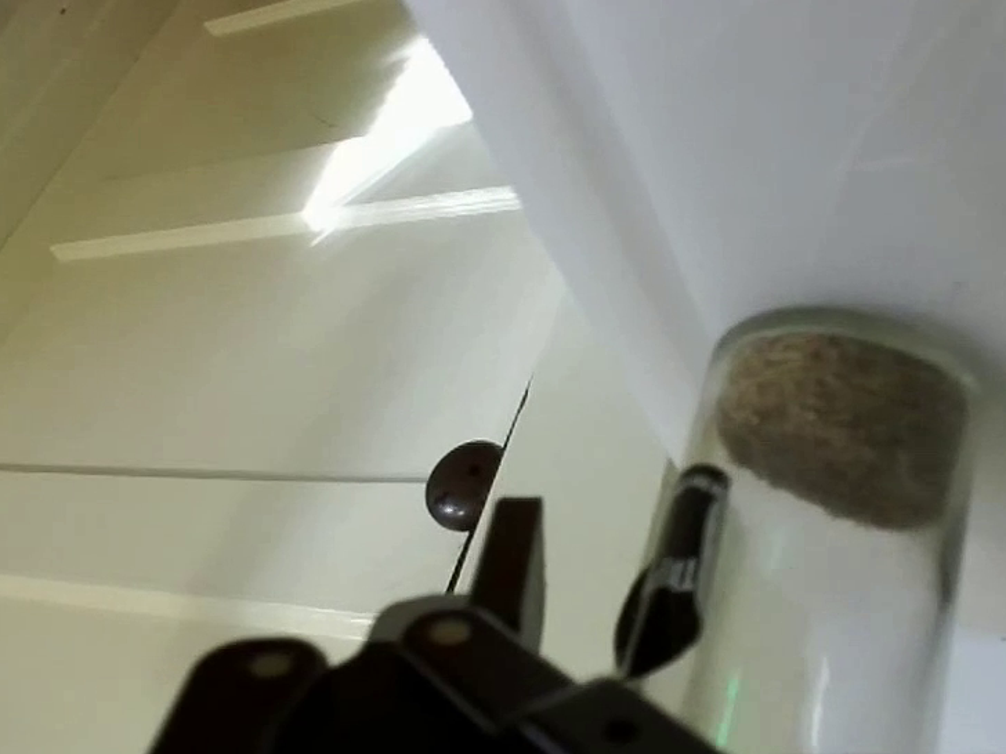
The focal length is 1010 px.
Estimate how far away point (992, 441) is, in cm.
17.3
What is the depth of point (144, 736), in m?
0.68
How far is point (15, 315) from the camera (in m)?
1.09
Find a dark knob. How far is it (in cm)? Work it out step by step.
Position in the image: (460, 478)
Edge pixels: (445, 526), (474, 441)
Size in pixels = √((474 − 445)² + (526 − 441)²) = 90 px
Actual size ≈ 5.4 cm
Depth = focal length × actual size ÷ size in pixels = 1010 × 5.4 ÷ 90 = 60.6 cm
